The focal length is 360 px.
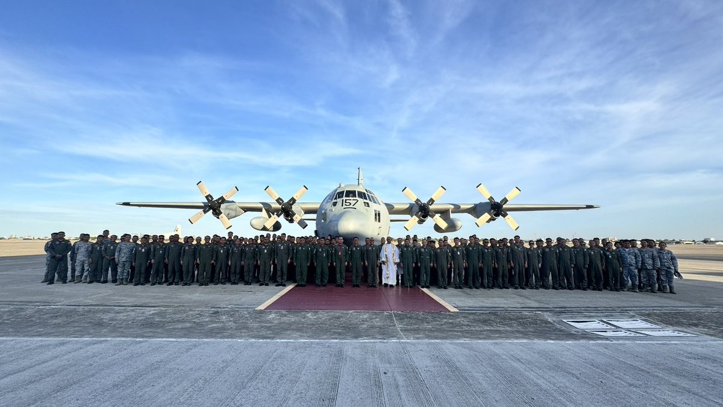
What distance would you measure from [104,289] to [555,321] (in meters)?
13.1

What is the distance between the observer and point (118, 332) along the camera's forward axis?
6414 mm

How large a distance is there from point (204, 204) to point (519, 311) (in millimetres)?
19638

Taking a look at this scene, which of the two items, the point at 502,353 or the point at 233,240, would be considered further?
the point at 233,240

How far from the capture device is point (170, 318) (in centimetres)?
757

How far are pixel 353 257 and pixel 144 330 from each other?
7.75 meters

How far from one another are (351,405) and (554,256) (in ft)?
39.7

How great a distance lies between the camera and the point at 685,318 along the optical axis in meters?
7.99

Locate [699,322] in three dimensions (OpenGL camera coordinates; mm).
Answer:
(7206, -2533, -7699)

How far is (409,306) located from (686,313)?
6.47 meters

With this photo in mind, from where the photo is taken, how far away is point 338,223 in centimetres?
1382

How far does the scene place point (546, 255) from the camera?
13.3m

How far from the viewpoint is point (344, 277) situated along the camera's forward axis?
43.9ft

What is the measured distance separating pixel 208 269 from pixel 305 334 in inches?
330

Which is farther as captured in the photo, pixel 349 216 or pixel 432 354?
pixel 349 216

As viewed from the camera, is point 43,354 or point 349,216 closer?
point 43,354

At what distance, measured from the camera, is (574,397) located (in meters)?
3.79

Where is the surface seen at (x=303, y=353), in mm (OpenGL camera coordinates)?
(-850, -2185, -5277)

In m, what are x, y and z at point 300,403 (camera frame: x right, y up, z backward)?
(-0.61, -2.00, -3.62)

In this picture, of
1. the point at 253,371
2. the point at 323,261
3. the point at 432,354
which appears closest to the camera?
the point at 253,371

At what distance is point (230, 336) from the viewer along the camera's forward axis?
6219 millimetres

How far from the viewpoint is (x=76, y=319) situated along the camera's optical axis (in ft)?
24.3

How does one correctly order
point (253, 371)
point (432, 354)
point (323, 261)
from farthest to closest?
point (323, 261) → point (432, 354) → point (253, 371)
